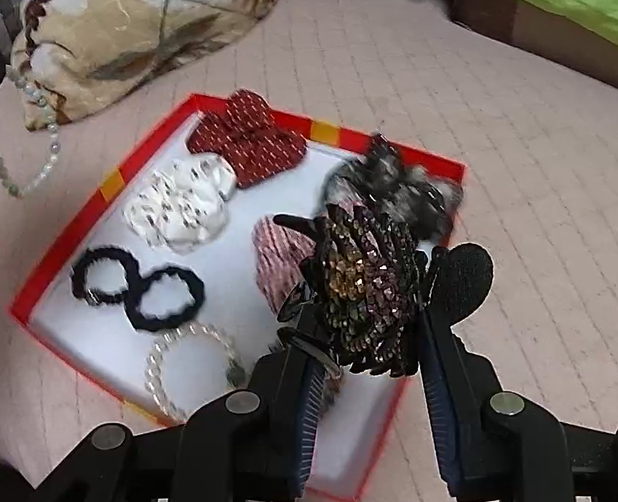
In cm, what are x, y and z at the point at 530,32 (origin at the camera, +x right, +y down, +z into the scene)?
(29.6, -29.5, 50.0)

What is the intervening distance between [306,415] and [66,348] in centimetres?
26.3

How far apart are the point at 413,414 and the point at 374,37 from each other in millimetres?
444

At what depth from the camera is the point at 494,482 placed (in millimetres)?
65

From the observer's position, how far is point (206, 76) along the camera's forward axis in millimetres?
470

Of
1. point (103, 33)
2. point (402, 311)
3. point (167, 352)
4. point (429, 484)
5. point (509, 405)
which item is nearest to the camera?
point (509, 405)

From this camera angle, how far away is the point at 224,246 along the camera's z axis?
0.32 metres

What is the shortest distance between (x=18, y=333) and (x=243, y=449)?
1.000 ft

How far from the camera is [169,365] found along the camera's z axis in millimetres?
272

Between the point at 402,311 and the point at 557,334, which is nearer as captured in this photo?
the point at 402,311

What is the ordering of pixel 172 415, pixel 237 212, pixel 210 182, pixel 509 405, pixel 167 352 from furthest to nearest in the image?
pixel 237 212 → pixel 210 182 → pixel 167 352 → pixel 172 415 → pixel 509 405

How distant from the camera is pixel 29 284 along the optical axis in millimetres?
284

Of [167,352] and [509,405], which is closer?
[509,405]

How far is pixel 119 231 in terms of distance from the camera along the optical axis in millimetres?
336

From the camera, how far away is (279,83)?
45.4 cm

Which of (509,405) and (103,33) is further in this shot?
(103,33)

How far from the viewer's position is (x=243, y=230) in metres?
0.33

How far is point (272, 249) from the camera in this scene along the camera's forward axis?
28.9 cm

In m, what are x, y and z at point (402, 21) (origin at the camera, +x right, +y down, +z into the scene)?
(0.119, -0.305, 0.530)

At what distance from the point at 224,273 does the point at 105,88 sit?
27.8 cm

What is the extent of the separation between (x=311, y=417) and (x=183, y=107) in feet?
1.21

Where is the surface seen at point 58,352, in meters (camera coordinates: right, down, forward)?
(-0.177, 0.075, 0.275)

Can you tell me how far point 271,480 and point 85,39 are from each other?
461 mm
